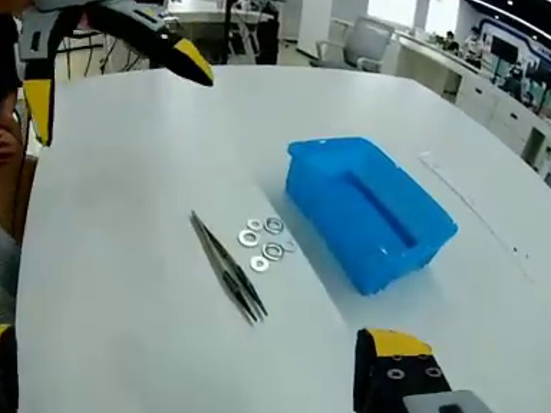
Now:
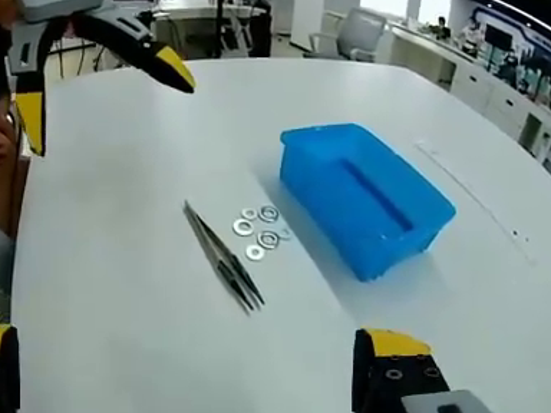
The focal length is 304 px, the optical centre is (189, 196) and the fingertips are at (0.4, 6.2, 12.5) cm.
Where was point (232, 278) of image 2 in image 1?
[236, 289]
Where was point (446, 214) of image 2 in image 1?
[448, 231]
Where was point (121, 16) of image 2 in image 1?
[136, 8]
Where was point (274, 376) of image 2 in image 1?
[275, 385]
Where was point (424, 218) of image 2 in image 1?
[426, 234]
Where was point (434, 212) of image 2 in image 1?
[436, 229]
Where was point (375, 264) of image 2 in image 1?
[376, 278]
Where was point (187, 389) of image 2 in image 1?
[189, 395]
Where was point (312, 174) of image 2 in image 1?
[317, 186]
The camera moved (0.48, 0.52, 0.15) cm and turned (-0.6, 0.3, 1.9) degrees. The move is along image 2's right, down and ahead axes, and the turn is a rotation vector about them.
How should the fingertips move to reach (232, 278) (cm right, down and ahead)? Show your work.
In image 1: (236, 289)
Lens distortion: small
With the camera's turn undone = (236, 289) rotated by (0.6, -0.3, -1.9) degrees = (237, 284)
Shift in y = 284 − 278 = 6 px, too small to triangulate
Estimated depth ≈ 22.3 cm
Right of the camera ≈ 3.2 cm
Down from the camera ≈ 6.2 cm
Offset = (right, down, depth) − fingertips = (3.2, 6.2, 22.3) − (0.4, 6.2, 12.5) = (2.8, 0.0, 9.8) cm
Between the fingers? no
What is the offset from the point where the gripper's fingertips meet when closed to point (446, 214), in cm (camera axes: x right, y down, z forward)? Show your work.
In image 1: (448, 231)
Lens distortion: too large to triangulate
Estimated depth ≈ 20.6 cm
Right of the camera ≈ 23.8 cm
Down from the camera ≈ 1.7 cm
Offset = (right, down, depth) − fingertips = (23.8, 1.7, 20.6) − (0.4, 6.2, 12.5) = (23.4, -4.5, 8.1) cm
Between the fingers? no
